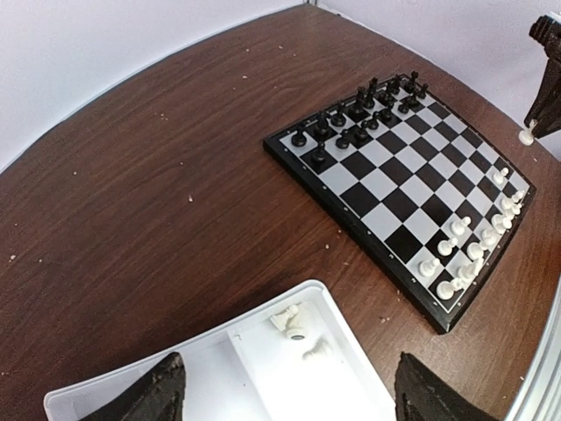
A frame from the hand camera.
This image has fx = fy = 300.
Operator: From the camera's point of view, is pixel (235, 41) or pixel (367, 217) farther away? Answer in a sentence.
Robot: It would be pixel (235, 41).
Operator: Estimate depth: pixel (133, 231). Answer in a sentence.
Robot: I'd say 283 millimetres.
Operator: Farther one, pixel (367, 71) or pixel (215, 282)? Answer in a sentence.
Robot: I'd go with pixel (367, 71).
